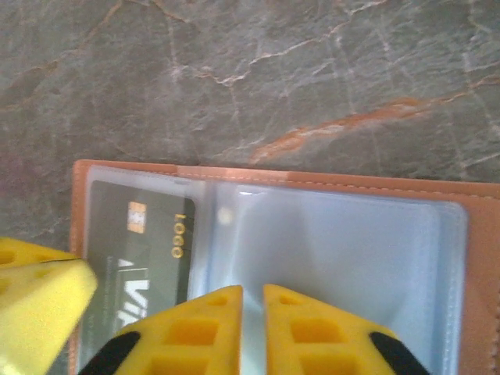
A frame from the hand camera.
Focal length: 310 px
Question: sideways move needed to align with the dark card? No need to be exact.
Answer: Left 0.04 m.

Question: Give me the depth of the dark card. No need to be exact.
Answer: 0.11 m.

